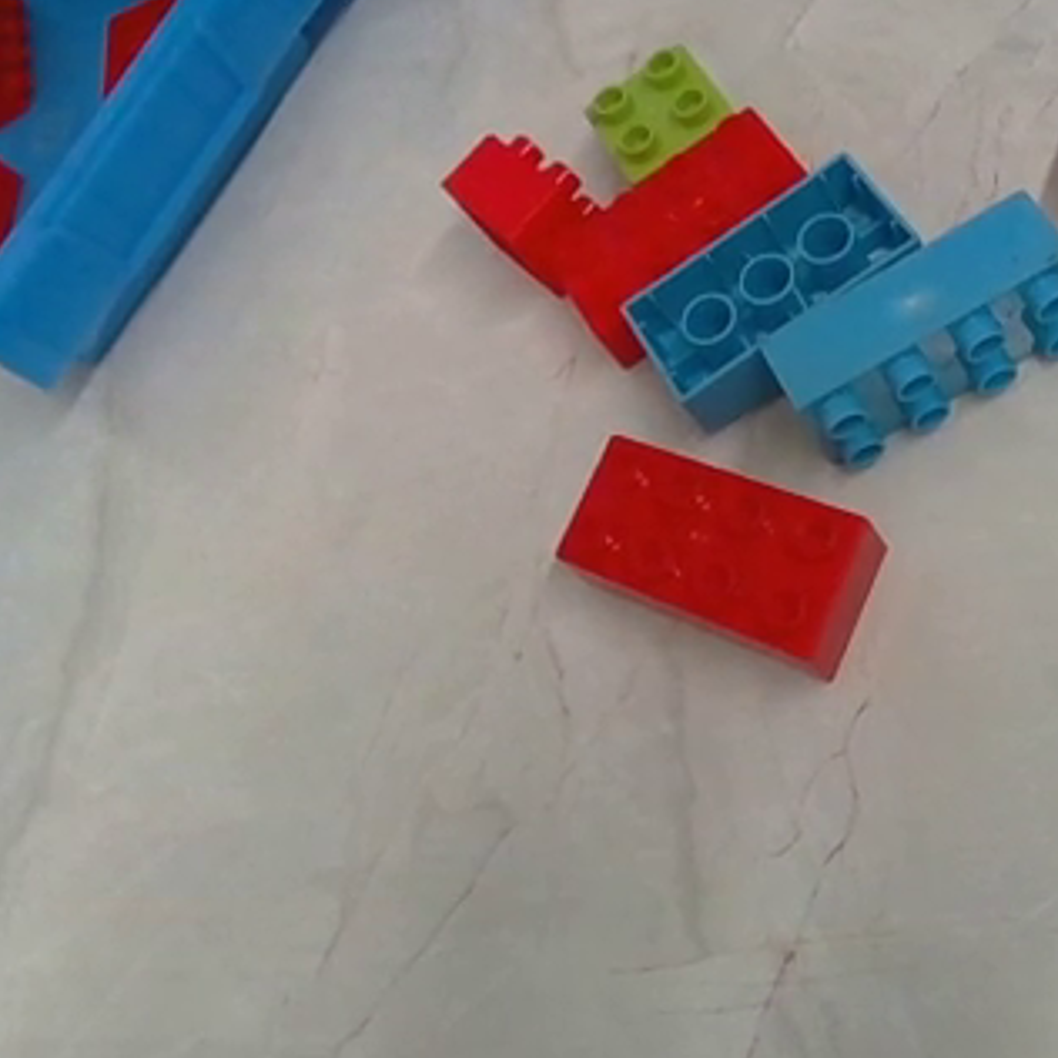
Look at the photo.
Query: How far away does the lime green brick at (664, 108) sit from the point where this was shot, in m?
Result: 0.338
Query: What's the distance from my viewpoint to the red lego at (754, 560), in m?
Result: 0.272
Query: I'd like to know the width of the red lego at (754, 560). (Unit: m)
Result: 0.032
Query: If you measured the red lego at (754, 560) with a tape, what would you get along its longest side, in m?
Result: 0.064
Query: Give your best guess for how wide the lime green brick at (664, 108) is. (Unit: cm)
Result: 3.2
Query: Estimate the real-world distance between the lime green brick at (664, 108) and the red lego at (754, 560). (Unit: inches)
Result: 4.9
